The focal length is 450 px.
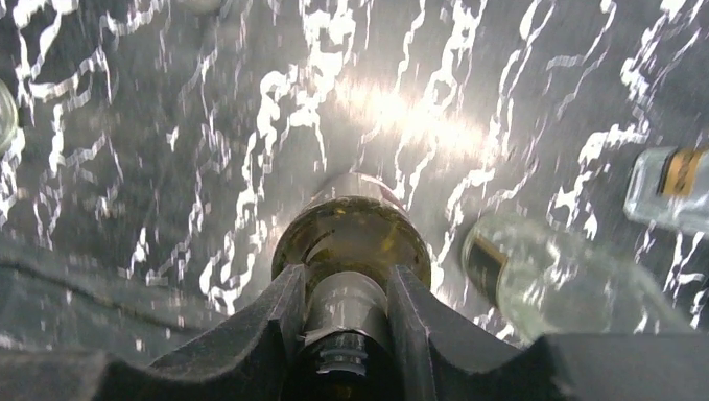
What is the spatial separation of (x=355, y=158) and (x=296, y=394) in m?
0.309

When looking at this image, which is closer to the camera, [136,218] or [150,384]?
[150,384]

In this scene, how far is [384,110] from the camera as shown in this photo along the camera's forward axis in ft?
1.307

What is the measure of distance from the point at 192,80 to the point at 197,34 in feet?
0.126

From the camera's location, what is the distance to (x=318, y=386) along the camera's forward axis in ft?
0.342

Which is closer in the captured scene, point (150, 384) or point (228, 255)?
point (150, 384)

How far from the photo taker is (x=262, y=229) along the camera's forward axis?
0.406m

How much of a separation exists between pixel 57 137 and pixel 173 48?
129 millimetres

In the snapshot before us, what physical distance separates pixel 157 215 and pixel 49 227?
9.8cm

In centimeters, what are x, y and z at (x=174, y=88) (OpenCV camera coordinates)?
(-15.5, -9.6, 39.2)

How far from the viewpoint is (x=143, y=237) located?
1.326ft

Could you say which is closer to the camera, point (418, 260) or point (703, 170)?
point (418, 260)

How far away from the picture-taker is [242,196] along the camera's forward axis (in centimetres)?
40.3

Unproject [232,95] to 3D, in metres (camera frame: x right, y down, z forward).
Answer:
(-0.106, -0.090, 0.393)

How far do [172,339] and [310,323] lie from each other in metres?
0.344

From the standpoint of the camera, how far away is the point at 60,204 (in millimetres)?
399

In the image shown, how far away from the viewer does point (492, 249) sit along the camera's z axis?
33.0 cm

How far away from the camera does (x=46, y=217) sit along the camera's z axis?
400 mm

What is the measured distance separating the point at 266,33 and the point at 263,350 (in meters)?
0.358

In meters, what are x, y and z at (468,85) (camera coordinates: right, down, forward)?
(0.099, -0.100, 0.398)

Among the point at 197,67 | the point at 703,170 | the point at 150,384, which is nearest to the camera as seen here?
the point at 150,384

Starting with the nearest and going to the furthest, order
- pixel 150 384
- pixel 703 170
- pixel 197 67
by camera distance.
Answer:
pixel 150 384, pixel 703 170, pixel 197 67

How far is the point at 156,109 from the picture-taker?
39.3cm
